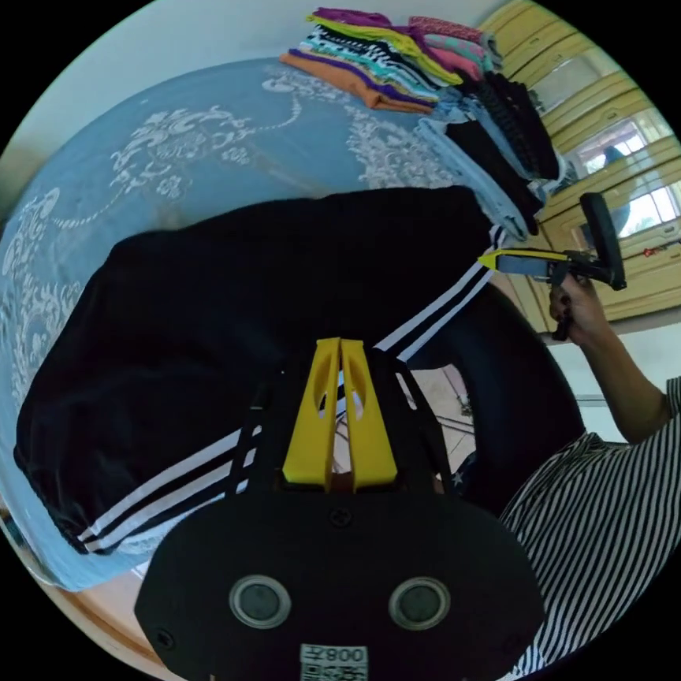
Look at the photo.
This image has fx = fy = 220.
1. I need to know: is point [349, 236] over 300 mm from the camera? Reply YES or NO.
YES
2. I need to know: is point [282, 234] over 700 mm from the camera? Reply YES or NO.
NO
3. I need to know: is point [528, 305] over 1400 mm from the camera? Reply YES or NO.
YES
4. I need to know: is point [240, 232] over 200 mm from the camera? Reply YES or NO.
YES
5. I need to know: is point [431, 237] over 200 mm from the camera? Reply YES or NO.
YES
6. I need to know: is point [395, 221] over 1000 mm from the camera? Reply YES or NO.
NO
